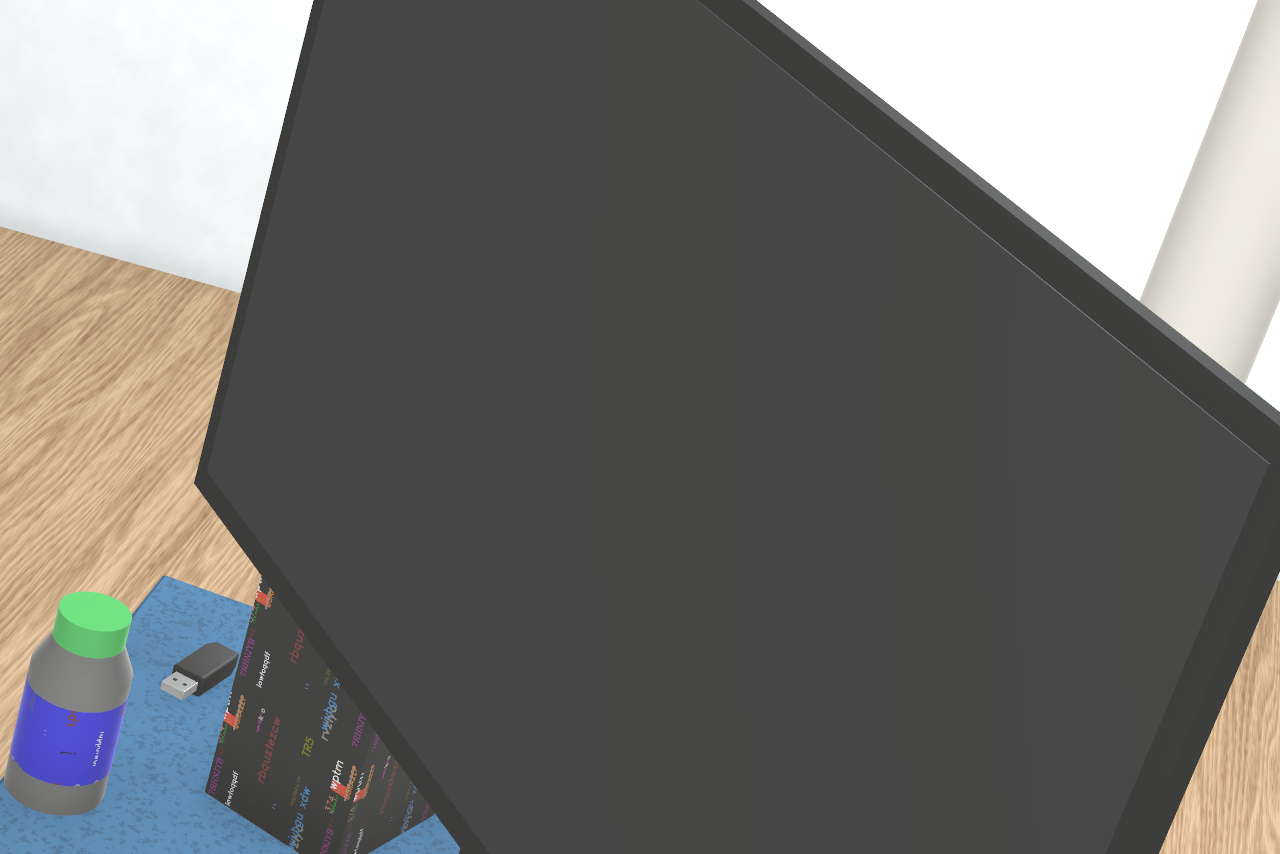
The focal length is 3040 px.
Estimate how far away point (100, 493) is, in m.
3.30
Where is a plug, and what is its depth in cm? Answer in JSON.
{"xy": [200, 671], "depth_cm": 136.5}
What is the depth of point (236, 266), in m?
3.83
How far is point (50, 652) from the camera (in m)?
1.23
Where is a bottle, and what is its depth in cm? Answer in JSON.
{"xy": [72, 708], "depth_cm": 123.3}
